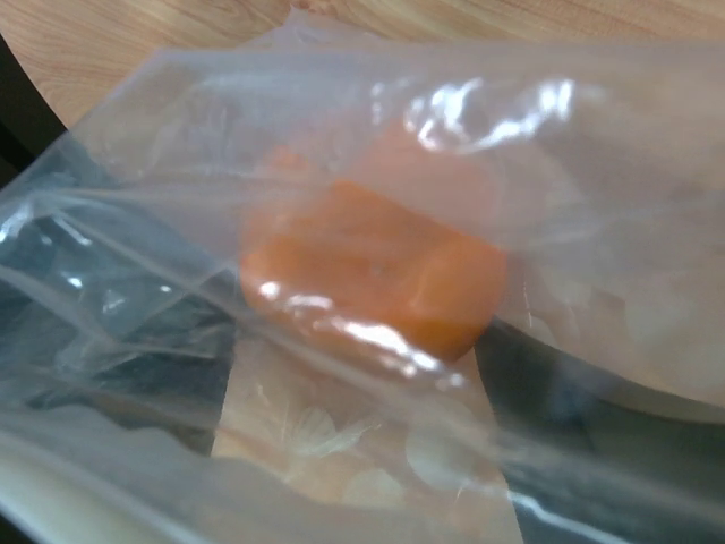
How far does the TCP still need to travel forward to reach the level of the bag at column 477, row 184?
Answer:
Approx. 4.8 centimeters.
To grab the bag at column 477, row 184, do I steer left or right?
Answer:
Right.
